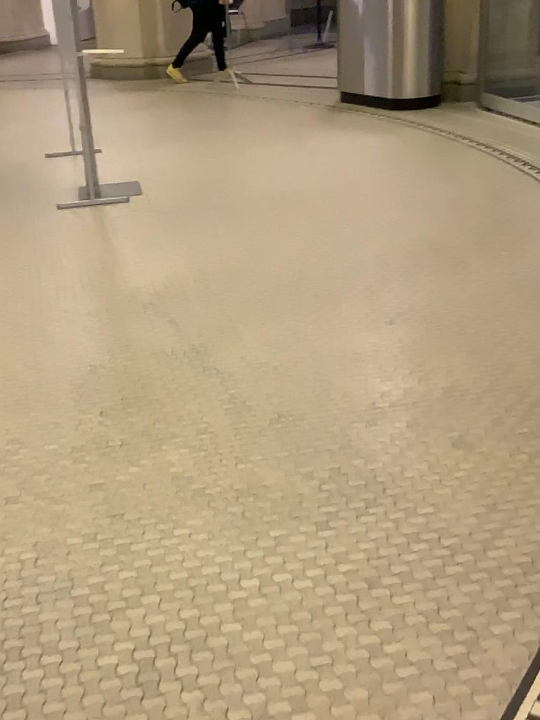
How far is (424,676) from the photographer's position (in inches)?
78.4

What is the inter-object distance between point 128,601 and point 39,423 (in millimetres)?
1114

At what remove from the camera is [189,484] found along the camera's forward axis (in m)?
2.80

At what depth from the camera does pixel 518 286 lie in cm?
426

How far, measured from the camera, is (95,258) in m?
5.00

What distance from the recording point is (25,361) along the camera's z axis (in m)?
3.77

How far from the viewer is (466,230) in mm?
5060

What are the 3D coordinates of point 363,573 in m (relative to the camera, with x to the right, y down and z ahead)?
(0.22, 0.51, 2.35)

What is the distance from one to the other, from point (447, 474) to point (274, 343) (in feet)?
3.92

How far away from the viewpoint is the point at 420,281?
4.40 metres

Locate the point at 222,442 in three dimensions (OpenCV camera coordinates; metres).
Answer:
(-0.15, 0.25, 3.04)

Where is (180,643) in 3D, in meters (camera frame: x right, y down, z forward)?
(-0.19, 0.62, 2.12)

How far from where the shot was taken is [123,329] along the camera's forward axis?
405 cm

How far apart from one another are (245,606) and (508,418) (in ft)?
3.98

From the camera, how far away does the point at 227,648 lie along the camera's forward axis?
210cm
